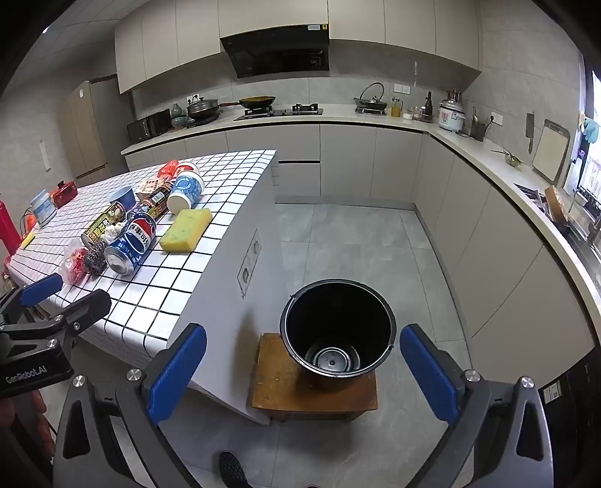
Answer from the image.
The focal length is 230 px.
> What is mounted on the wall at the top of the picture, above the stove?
It is a black range hood.
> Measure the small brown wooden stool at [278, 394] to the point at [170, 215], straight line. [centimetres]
53.8 centimeters
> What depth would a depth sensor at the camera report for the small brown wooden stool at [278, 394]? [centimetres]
56.7 centimeters
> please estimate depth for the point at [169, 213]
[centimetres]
44.3 centimeters
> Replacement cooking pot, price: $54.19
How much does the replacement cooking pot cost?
The replacement cooking pot costs $54.19.
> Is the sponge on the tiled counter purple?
No, it's yellow.
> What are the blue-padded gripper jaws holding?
Nothing, they're open and empty.
